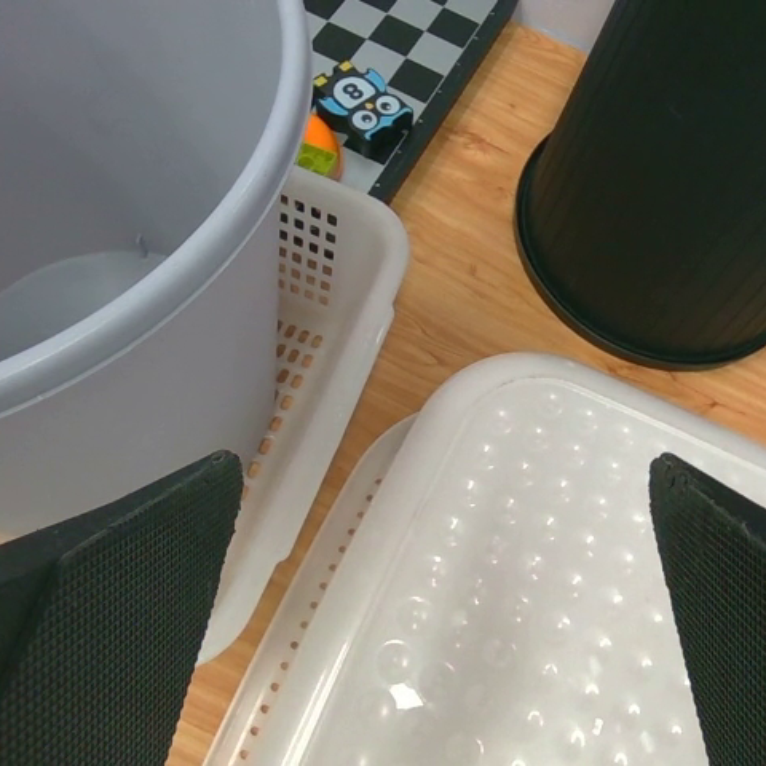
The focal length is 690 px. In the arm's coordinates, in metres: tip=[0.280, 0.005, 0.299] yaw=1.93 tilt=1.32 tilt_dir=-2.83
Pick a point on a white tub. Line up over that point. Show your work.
White tub: pixel (32, 131)
Spot straight below the gripper: (394, 575)
Offset right in the picture ≈ -0.197 m
Offset up in the picture ≈ 0.220 m
Picture right, in the arm's axes = (cos(yaw), sin(yaw)) = (cos(1.93), sin(1.93)) = (-0.352, 0.936)
Picture up, in the arm's axes = (-sin(yaw), cos(yaw)) = (-0.936, -0.352)
Move = offset right × picture right + offset up × picture up = -0.197 × (-0.352, 0.936) + 0.220 × (-0.936, -0.352) = (-0.137, -0.262) m
Target = tip + move = (0.280, 0.005) + (-0.137, -0.262) = (0.143, -0.257) m
Length of the move = √((-0.137)² + (-0.262)²) = 0.296 m
Lined up to begin with (within 0.02 m)? 0.296 ≥ 0.02, so no
